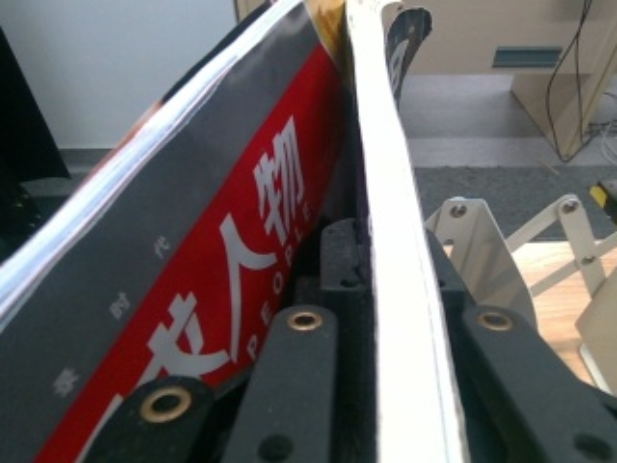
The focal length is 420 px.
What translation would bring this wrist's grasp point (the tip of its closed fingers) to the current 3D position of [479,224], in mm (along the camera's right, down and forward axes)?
(83, -10, 127)

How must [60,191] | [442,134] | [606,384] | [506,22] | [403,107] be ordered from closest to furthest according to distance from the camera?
[606,384] < [506,22] < [60,191] < [442,134] < [403,107]

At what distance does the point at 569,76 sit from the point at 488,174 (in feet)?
1.395

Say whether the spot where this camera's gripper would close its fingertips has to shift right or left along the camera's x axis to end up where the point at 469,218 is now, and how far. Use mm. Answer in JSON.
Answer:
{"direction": "right", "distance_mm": 79}

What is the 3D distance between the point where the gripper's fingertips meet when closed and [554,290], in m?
0.343

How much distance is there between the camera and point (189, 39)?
51.22 inches

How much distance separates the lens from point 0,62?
1309 mm

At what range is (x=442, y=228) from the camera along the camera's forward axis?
9.80 inches

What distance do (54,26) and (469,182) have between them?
143.6cm

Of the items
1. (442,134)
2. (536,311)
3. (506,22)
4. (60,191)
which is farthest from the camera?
(442,134)

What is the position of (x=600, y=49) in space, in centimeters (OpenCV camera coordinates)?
(94.4, -58.9, 129.1)

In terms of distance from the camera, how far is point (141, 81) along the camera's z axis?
4.620 feet

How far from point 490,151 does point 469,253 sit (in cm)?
153.7

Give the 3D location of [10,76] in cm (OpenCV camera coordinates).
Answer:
(-93.0, -48.6, 134.1)

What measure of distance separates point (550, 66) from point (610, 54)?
0.183m

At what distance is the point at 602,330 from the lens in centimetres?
29.4

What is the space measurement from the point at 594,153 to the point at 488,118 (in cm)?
44.0

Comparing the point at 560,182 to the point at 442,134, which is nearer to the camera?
the point at 560,182

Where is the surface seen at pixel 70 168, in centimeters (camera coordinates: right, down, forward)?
(-91.8, -24.2, 164.9)

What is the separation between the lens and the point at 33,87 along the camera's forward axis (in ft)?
4.725

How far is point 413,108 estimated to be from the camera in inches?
73.47

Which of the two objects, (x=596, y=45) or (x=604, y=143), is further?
(x=604, y=143)

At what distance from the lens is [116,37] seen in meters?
1.308

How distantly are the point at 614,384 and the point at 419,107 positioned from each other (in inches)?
68.92

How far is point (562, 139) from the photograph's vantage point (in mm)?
1571

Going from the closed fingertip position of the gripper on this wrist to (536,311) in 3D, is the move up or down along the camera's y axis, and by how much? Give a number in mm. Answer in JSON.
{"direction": "down", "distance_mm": 65}

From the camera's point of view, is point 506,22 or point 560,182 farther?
point 560,182
